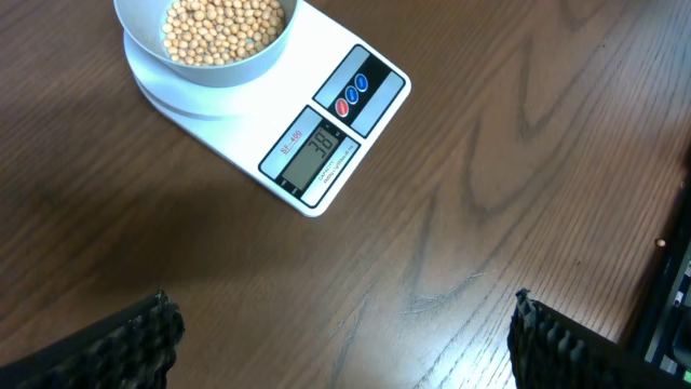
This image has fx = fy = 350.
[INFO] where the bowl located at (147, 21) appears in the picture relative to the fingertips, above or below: above
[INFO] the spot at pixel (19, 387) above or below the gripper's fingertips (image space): below
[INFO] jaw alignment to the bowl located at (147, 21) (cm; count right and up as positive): (-14.0, +7.5)
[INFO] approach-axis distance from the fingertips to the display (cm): 20.1
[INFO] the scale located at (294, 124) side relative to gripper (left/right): left
